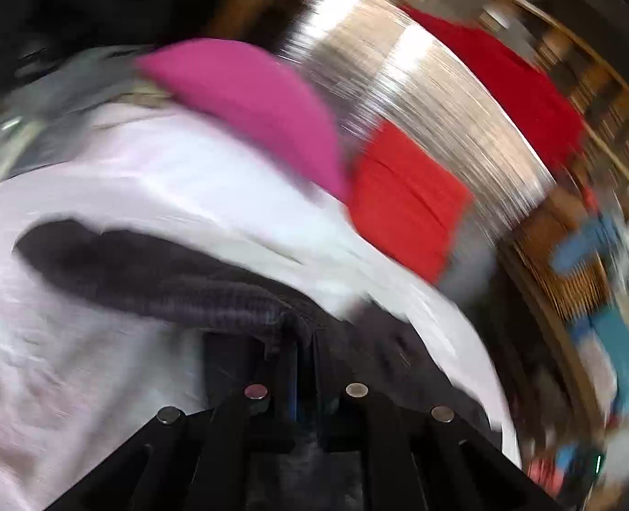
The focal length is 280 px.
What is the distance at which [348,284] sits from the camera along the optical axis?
0.482 meters

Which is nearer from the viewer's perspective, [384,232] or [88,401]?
[88,401]

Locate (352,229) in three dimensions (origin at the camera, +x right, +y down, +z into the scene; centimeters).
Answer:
(8.3, -5.6, 59.6)

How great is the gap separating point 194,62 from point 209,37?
29.0 cm

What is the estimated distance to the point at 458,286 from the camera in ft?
3.629

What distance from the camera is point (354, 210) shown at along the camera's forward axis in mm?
696

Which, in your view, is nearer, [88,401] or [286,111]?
[88,401]

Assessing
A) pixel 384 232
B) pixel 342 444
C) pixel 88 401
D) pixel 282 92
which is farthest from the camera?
pixel 384 232

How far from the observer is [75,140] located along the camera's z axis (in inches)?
10.29

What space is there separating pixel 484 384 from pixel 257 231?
2.176 feet

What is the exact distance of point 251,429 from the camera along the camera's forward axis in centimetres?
5.9

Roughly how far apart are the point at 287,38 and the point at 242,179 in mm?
584

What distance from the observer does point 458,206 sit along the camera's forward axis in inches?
32.90

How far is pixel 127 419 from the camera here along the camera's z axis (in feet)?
0.464

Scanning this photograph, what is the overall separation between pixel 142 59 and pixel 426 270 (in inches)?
33.52

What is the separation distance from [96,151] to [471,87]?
3.229 feet

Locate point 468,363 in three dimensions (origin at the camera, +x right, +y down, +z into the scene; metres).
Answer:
(0.386, 0.263, 0.580)

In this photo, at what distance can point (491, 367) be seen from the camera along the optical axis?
67.3 cm

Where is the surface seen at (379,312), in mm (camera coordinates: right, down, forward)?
(113, 97, 465)

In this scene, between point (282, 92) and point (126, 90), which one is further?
point (282, 92)

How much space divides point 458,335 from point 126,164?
825mm

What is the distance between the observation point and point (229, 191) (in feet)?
1.354

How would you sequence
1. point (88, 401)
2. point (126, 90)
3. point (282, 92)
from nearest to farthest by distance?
point (88, 401), point (126, 90), point (282, 92)
